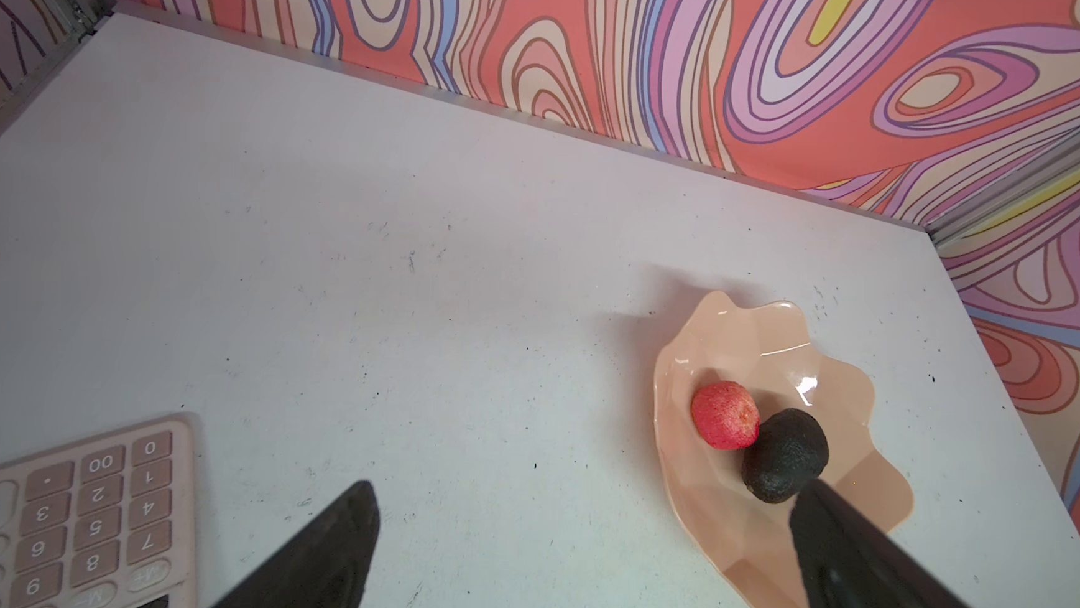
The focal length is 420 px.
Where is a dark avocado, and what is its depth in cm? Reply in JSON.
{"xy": [787, 453], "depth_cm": 35.3}
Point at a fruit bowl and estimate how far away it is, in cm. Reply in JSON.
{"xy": [742, 345], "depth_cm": 42.6}
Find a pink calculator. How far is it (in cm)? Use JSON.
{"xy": [87, 508], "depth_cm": 23.2}
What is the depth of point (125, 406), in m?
0.27
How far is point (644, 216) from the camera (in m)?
0.51
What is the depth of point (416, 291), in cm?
37.1
